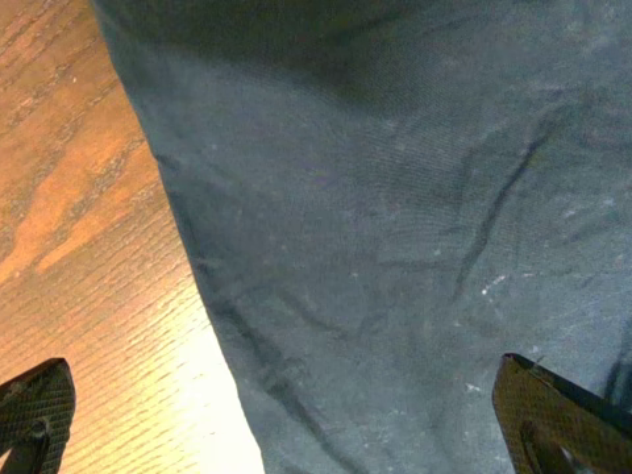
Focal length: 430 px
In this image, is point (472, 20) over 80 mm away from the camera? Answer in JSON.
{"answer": true}
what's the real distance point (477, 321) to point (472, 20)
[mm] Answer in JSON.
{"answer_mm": 123}
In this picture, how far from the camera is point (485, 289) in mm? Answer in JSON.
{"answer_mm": 190}
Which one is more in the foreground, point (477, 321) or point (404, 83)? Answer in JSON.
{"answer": "point (404, 83)"}
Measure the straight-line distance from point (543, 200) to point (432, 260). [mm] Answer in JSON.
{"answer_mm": 48}
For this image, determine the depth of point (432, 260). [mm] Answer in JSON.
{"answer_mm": 190}
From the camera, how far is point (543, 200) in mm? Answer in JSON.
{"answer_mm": 171}
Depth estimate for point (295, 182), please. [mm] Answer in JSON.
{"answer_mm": 188}
